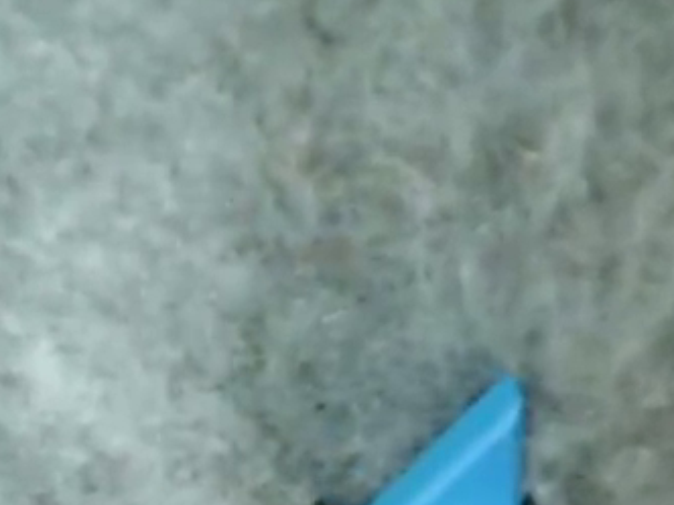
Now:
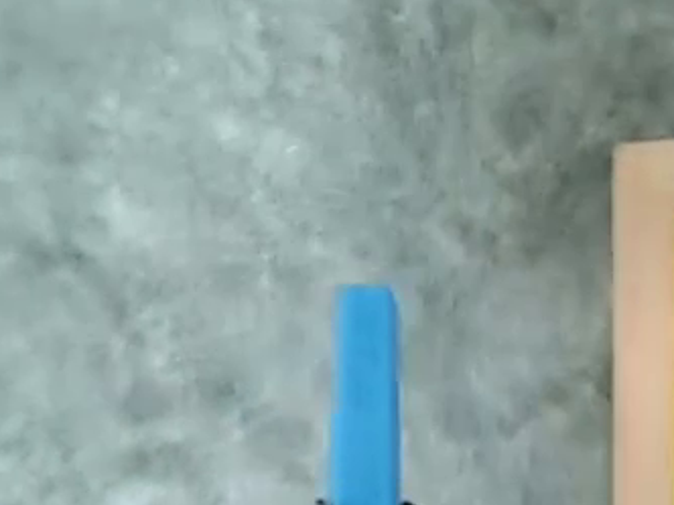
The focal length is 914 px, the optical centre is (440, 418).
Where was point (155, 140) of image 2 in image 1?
[110, 276]
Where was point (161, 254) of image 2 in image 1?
[108, 425]
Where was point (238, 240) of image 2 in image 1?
[228, 419]
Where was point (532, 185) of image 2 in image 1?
[673, 401]
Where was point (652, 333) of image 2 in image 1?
out of view
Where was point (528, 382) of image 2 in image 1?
out of view
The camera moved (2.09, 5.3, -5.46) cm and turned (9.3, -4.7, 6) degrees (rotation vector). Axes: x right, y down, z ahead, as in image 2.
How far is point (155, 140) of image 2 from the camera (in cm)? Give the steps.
Same point in image 1: (110, 276)
Lens distortion: small
With the camera's turn undone = (110, 276) rotated by (-9.3, 4.7, -6) degrees = (190, 457)
Parallax in y = 457 - 140 = 317 px
Pixels from centre = 457 - 418 = 39 px
Depth = (focal length * move down - pixels from centre * move ahead) / parallax = (914 * 5.3 - 39 * (-5.46)) / 317 = (4844.2 - (-212.94)) / 317 = 5057.14 / 317 = 16.0 cm
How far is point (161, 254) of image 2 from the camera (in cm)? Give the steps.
Same point in image 1: (108, 425)
Lens distortion: small
With the camera's turn undone = (108, 425) rotated by (-9.3, 4.7, -6) degrees = (196, 603)
Parallax in y = 603 - 254 = 349 px
Pixels from centre = 603 - 418 = 185 px
Depth = (focal length * move down - pixels from centre * move ahead) / parallax = (914 * 5.3 - 185 * (-5.46)) / 349 = (4844.2 - (-1010.1)) / 349 = 5854.3 / 349 = 16.8 cm
